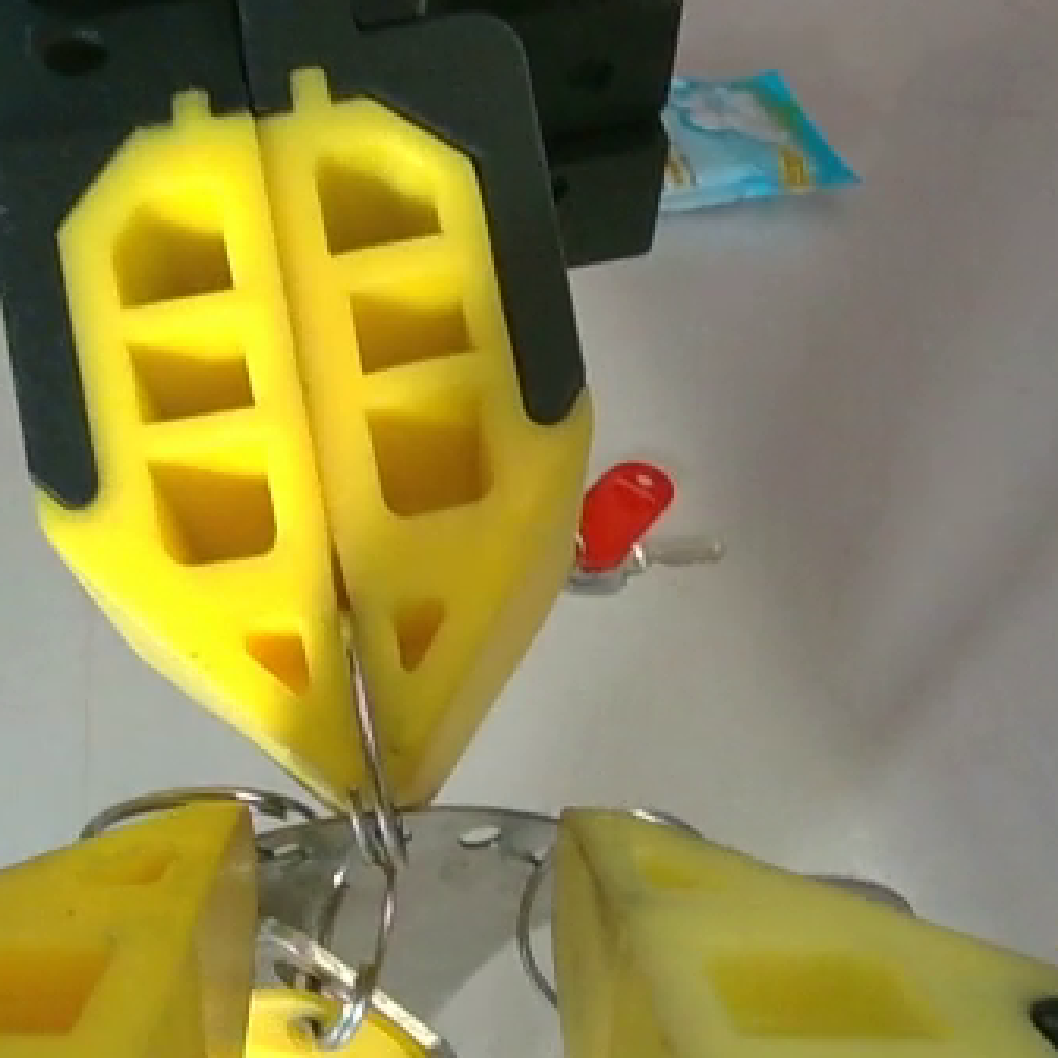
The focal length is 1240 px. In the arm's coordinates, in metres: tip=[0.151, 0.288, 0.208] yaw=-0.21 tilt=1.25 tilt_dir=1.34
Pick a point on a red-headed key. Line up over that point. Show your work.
Red-headed key: pixel (625, 514)
Where the gripper would land: below the image
Error right in the image ≈ 0.075 m
Error up in the image ≈ 0.203 m
Image right, in the arm's axes = (cos(yaw), sin(yaw)) = (cos(-0.21), sin(-0.21)) = (0.978, -0.208)
Image up, in the arm's axes = (-sin(yaw), cos(yaw)) = (0.208, 0.978)
Move = error right * image right + error up * image up = 0.075 * (0.978, -0.208) + 0.203 * (0.208, 0.978) = (0.116, 0.183) m
Goal = tip + move = (0.151, 0.288) + (0.116, 0.183) = (0.267, 0.471) m
Length of the move = sqrt(0.116^2 + 0.183^2) = 0.217 m
Lined up to begin with (within 0.02 m)? 0.217 >= 0.02, so no
